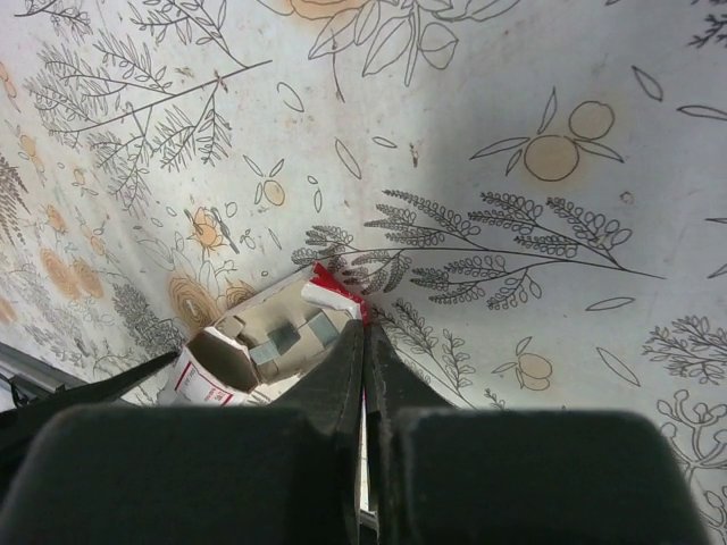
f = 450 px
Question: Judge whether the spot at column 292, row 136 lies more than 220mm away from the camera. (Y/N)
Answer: N

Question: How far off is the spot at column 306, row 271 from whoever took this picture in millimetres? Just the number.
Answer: 158

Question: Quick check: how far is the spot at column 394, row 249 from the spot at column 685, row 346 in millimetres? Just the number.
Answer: 77

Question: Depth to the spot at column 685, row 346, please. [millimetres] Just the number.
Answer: 102

